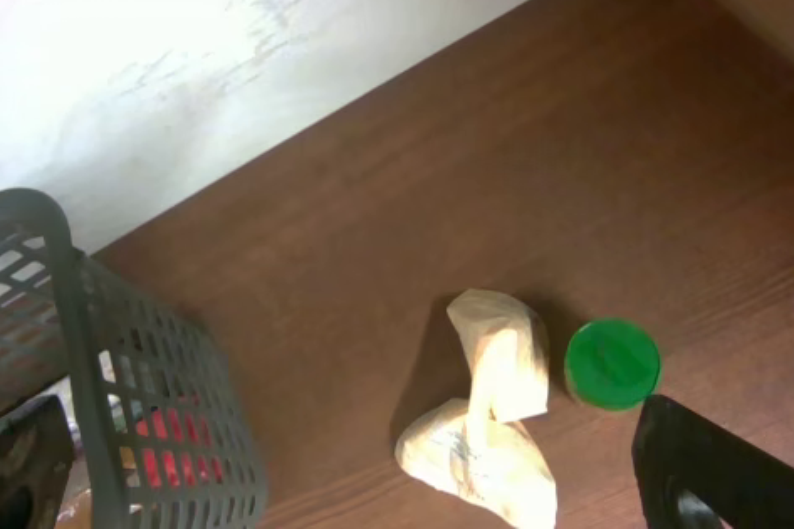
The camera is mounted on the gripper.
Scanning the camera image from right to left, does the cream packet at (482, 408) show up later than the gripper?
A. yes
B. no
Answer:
B
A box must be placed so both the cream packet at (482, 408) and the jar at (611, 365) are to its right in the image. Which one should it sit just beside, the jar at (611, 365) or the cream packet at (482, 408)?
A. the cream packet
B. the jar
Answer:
A
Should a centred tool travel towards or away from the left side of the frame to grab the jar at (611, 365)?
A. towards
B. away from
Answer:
B
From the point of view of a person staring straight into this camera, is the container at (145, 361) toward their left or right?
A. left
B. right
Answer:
B
